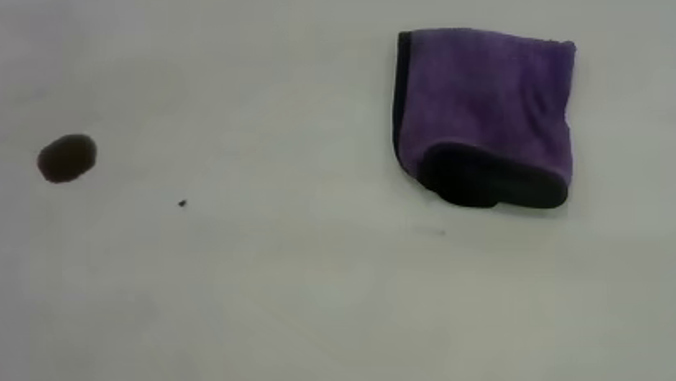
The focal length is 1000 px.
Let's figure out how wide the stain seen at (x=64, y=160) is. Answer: 3.5cm.
